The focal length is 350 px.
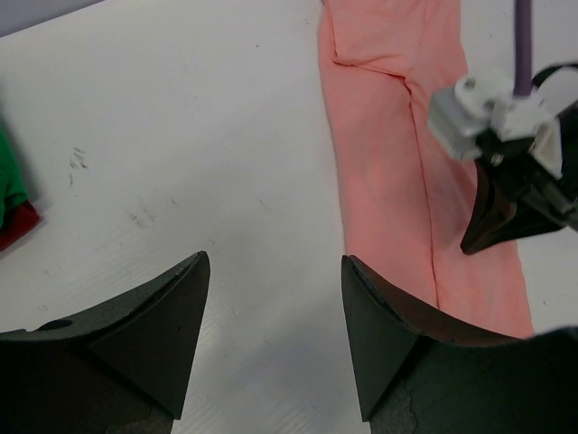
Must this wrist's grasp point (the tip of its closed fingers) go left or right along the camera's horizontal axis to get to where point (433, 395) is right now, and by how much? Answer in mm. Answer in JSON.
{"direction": "right", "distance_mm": 30}

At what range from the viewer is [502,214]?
25.9 cm

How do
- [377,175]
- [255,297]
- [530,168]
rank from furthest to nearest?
1. [377,175]
2. [255,297]
3. [530,168]

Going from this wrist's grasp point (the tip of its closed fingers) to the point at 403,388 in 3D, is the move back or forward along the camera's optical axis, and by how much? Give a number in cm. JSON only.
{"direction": "back", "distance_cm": 7.6}

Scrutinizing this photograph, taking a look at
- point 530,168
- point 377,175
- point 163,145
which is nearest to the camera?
point 530,168

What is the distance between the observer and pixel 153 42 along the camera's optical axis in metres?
0.408

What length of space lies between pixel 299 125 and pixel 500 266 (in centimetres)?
27.3

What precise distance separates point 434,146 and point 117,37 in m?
0.389

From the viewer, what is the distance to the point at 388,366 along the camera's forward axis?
0.272 ft

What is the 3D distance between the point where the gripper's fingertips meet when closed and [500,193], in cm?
17.5

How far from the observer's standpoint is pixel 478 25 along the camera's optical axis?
519 mm

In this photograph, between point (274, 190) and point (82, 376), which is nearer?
point (82, 376)

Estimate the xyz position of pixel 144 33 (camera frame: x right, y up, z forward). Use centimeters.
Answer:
(-16.8, 21.7, 40.9)

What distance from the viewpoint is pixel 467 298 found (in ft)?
1.202

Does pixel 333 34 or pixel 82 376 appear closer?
pixel 82 376

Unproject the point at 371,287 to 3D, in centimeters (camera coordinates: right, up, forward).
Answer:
(2.5, -2.0, 10.4)

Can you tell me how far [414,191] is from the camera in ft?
1.303

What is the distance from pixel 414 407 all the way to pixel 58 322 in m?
0.077

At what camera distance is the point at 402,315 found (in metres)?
0.084

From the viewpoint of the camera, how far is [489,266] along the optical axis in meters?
0.382

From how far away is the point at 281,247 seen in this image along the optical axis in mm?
354

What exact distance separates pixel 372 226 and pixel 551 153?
0.605 feet

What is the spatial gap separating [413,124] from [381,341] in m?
0.389

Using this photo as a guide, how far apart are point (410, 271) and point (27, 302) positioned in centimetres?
35.6

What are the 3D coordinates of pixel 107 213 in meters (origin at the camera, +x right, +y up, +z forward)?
(-0.172, 0.005, 0.335)

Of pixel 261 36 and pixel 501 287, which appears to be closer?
pixel 501 287

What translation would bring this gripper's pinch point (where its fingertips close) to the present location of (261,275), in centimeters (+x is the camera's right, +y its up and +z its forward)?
(-1.9, -3.6, 19.2)
